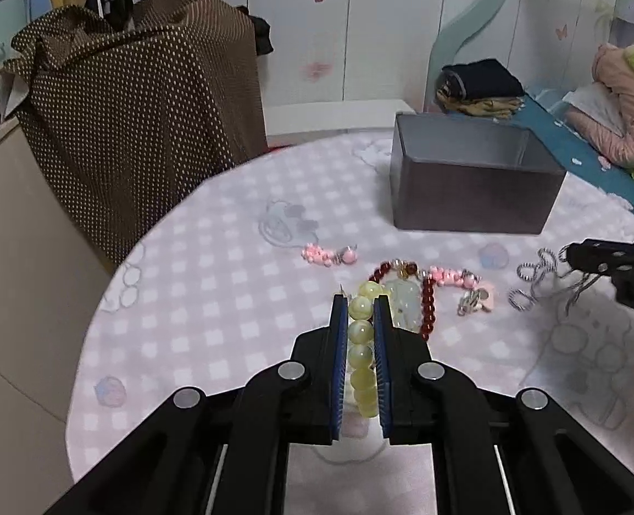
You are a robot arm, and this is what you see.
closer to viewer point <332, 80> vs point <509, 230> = point <509, 230>
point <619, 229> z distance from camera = 0.26m
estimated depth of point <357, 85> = 1.29m
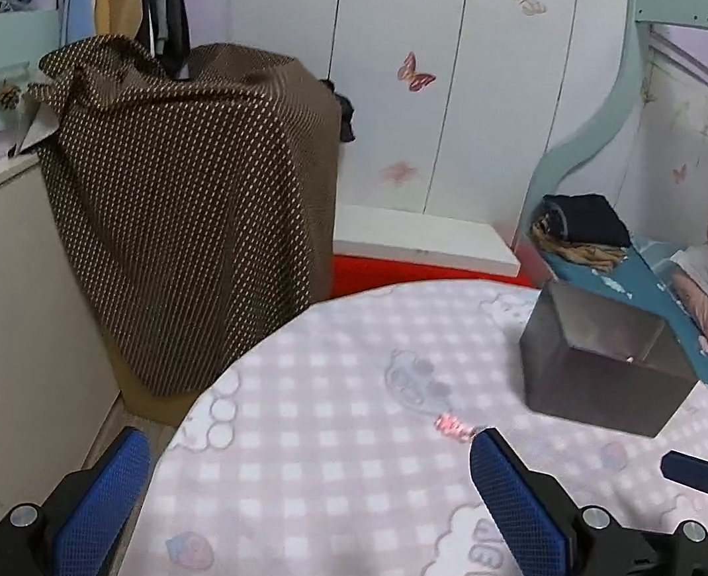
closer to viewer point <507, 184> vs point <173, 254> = point <173, 254>
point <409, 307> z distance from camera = 0.38m
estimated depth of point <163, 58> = 0.92m
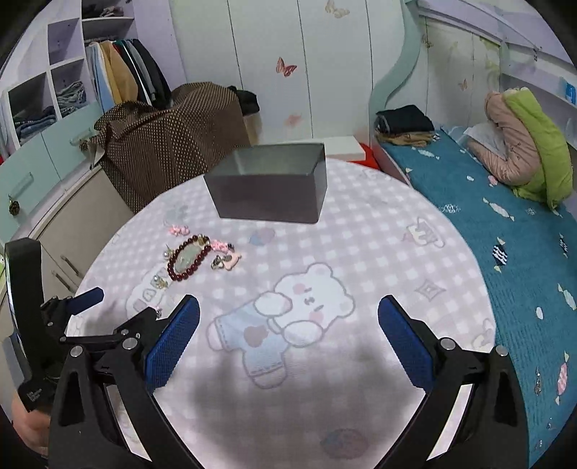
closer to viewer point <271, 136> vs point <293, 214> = point <293, 214>
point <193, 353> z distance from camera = 0.17m
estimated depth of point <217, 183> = 0.27m
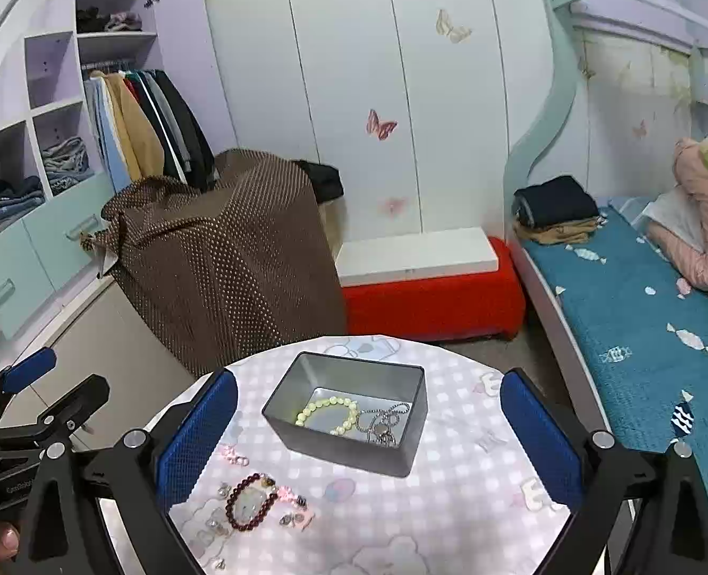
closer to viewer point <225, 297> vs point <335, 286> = point <225, 297>
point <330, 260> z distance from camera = 1.14m
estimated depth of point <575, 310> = 0.76m
